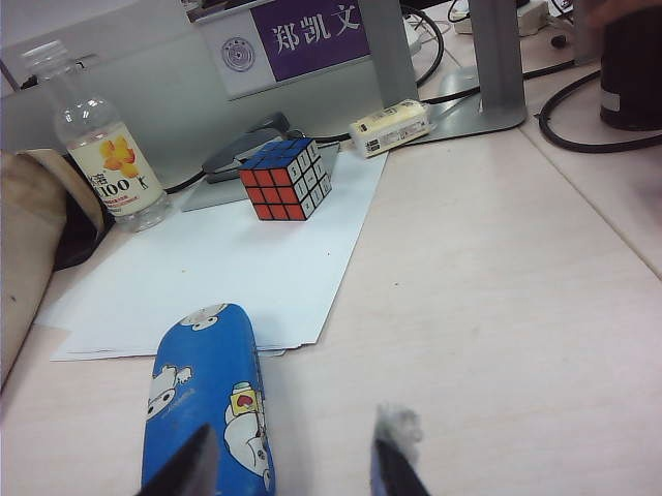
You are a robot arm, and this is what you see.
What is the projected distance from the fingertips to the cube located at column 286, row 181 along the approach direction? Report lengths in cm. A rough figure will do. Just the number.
33
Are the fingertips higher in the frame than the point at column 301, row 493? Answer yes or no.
yes
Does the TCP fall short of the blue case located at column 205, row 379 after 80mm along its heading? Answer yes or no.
yes
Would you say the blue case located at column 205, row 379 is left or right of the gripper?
left
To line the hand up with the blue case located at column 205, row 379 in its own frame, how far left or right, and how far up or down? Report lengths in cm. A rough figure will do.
left: 6 / down: 11
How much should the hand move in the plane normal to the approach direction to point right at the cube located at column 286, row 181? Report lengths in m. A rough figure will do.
left: 0.04 / down: 0.09
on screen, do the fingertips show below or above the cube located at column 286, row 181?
below
